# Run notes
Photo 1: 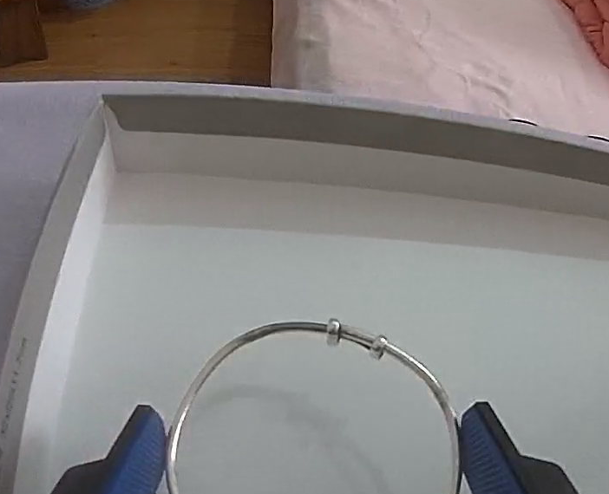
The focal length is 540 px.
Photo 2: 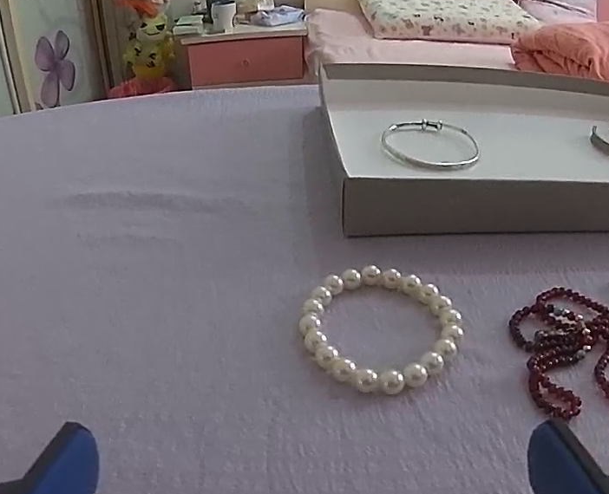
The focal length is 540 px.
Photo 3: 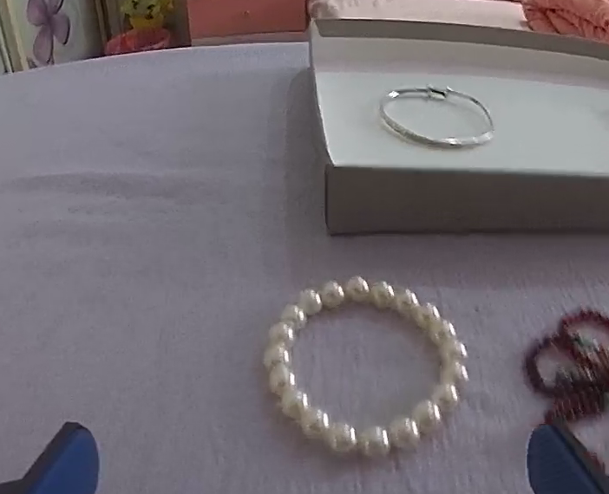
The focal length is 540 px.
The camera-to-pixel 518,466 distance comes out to 14.5cm.
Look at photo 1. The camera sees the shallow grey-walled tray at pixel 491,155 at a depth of 17.8cm.
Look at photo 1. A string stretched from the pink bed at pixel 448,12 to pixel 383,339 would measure 90.4cm.
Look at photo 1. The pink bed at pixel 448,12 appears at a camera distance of 88.7cm.
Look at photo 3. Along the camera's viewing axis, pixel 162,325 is 19.3cm out.
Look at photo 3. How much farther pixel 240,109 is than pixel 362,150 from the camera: 4.5cm.
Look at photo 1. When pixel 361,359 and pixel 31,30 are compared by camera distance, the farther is pixel 31,30.
